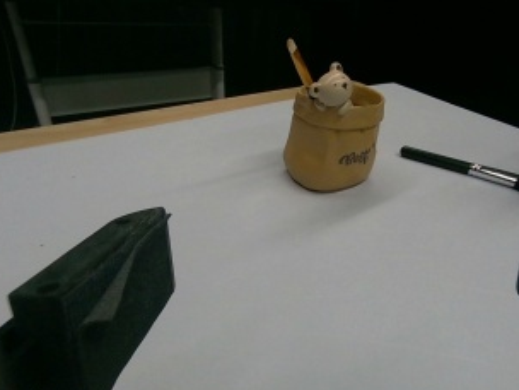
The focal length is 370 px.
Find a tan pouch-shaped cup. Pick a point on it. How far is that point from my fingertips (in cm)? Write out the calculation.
Where the fingertips would meet: at (341, 230), depth: about 11.4 cm
Tan pouch-shaped cup: at (335, 141), depth: about 30.3 cm
Forward = object depth - fingertip depth = 30.3 - 11.4 = 18.9 cm
Right of the fingertips: about 1.1 cm
Down from the fingertips: about -6.0 cm
Total distance = sqrt(forward^2 + right^2 + down^2) = sqrt(18.9^2 + 1.1^2 + (-6.0)^2) = 19.9 cm
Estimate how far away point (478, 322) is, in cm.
22.6
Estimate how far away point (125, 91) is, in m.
1.585
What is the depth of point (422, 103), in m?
0.584
